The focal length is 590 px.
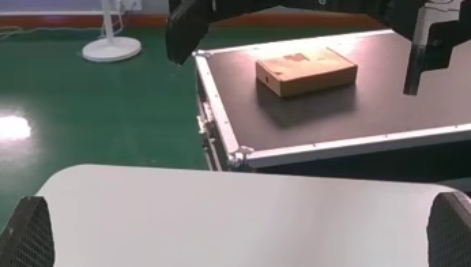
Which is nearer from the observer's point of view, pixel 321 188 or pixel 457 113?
pixel 321 188

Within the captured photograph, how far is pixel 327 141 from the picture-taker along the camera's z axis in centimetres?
144.6

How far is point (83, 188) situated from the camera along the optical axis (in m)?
0.809

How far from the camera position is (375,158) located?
1465 millimetres

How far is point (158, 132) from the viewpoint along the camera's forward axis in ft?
8.496

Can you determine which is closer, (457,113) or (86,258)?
(86,258)

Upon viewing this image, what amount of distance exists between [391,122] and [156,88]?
1.677m

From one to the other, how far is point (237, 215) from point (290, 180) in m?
0.107

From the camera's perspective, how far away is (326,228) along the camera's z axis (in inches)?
28.39

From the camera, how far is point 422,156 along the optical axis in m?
1.497

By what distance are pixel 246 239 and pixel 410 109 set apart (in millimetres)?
1007

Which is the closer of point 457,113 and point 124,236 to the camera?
point 124,236

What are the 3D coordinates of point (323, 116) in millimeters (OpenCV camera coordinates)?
(223, -41, 1549)

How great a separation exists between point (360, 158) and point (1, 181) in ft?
4.556

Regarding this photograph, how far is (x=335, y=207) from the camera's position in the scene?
2.485 feet

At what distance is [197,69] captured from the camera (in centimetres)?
184.5

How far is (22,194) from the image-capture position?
6.936ft

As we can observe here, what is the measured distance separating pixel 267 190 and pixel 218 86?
0.948m

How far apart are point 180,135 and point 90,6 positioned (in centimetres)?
144.1

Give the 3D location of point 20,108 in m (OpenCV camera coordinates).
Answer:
(-1.001, -0.116, 2.707)

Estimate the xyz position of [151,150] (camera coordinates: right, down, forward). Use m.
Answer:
(-0.349, 0.073, 2.445)
